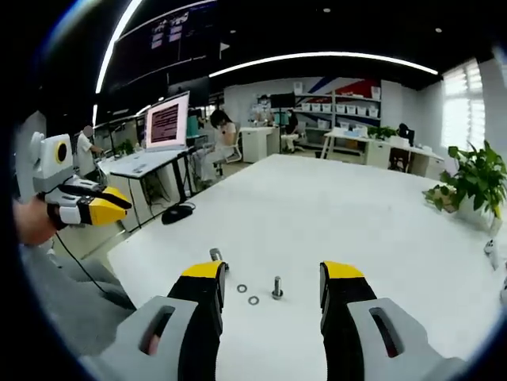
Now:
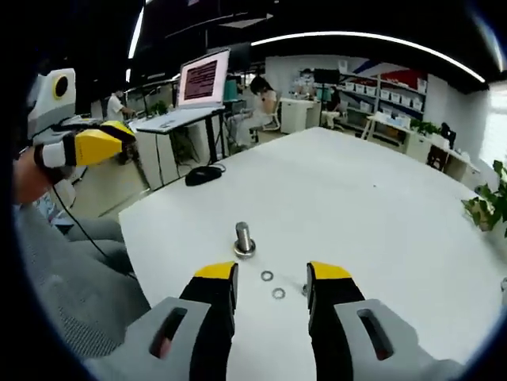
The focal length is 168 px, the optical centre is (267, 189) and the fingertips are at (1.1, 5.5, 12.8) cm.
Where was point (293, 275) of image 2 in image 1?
[264, 286]
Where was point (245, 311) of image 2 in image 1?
[227, 317]
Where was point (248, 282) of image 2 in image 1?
[227, 293]
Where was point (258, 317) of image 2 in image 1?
[240, 321]
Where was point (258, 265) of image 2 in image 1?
[233, 281]
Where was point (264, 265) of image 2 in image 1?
[238, 281]
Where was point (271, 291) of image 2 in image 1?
[247, 299]
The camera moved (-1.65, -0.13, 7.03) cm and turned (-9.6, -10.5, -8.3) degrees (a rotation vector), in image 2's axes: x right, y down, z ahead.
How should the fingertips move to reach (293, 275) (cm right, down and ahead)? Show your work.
In image 1: (264, 286)
Lens distortion: too large to triangulate
Depth by eye ≈ 23.3 cm
Right of the camera ≈ 4.0 cm
Down from the camera ≈ 13.3 cm
Offset = (right, down, depth) - fingertips = (4.0, 13.3, 23.3) - (1.1, 5.5, 12.8) = (2.9, 7.8, 10.5) cm
If I closed now, would that point be between the fingertips? no
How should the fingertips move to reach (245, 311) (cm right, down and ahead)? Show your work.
In image 1: (227, 317)
Lens distortion: too large to triangulate
Depth by eye ≈ 18.3 cm
Right of the camera ≈ -3.1 cm
Down from the camera ≈ 16.6 cm
Offset = (right, down, depth) - fingertips = (-3.1, 16.6, 18.3) - (1.1, 5.5, 12.8) = (-4.2, 11.1, 5.5) cm
If I closed now, would that point be between the fingertips? no
